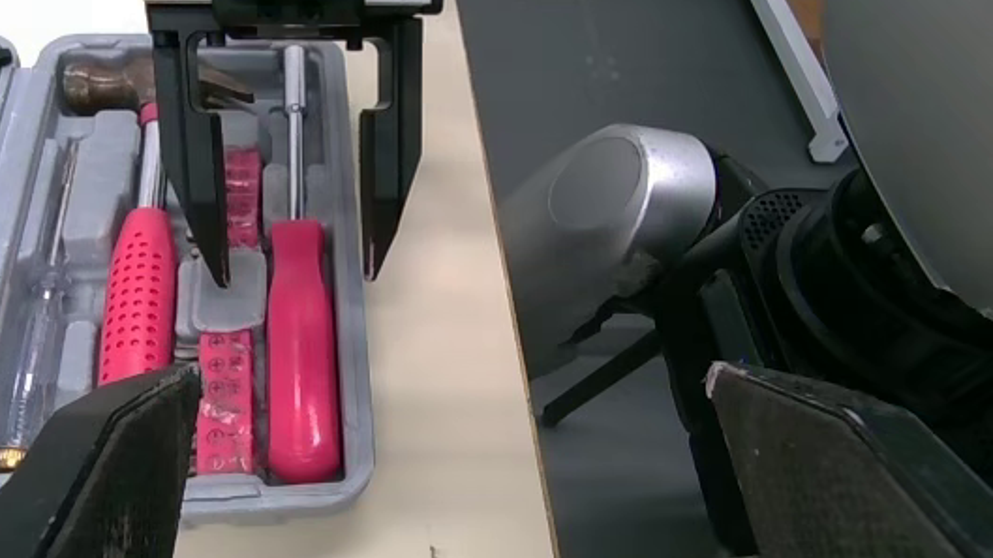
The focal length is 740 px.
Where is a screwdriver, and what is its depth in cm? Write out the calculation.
Location: (139, 303)
Edges: (116, 243), (176, 248)
Size in the image = sqrt((176 - 116)**2 + (248 - 243)**2) = 60 px
Actual size ~ 1.9 cm
Distance from the camera = focal length * actual size / size in the image = 740 * 1.9 / 60 = 23.4 cm
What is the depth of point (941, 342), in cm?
27.2
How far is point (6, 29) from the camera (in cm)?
31.8
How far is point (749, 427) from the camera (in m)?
0.093
